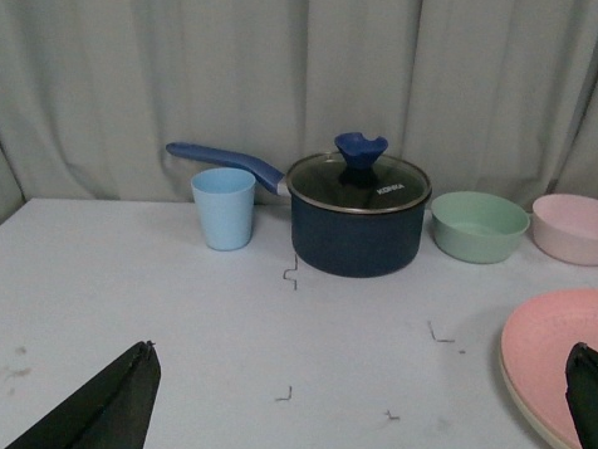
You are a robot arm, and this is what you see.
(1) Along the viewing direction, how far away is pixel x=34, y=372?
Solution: 17.6 in.
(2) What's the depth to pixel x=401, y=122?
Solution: 25.0 in.
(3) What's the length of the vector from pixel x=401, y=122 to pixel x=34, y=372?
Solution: 19.2 in.
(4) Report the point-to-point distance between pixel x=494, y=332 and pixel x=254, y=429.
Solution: 10.1 in.
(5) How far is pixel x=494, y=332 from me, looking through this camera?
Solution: 19.4 in.
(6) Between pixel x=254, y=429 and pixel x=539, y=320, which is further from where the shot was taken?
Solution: Pixel x=539, y=320.
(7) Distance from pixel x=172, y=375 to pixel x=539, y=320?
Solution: 13.6 in.
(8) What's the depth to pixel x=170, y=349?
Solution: 18.6 in.
